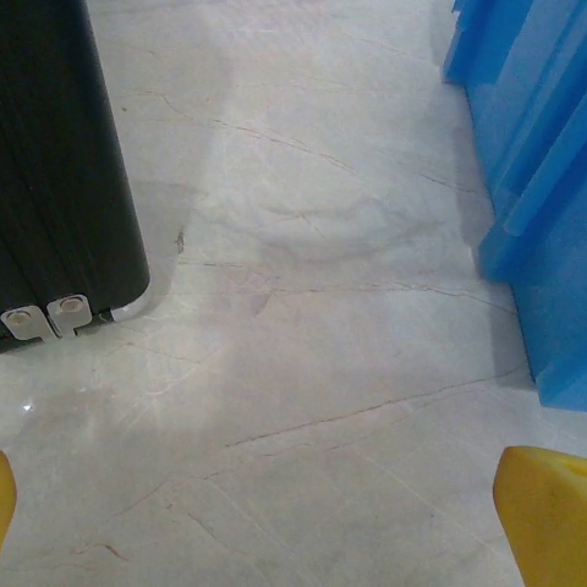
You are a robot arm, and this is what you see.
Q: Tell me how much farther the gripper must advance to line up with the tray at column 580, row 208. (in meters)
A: 0.060
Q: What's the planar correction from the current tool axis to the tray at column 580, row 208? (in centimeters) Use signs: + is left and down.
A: [-9.1, -3.6]
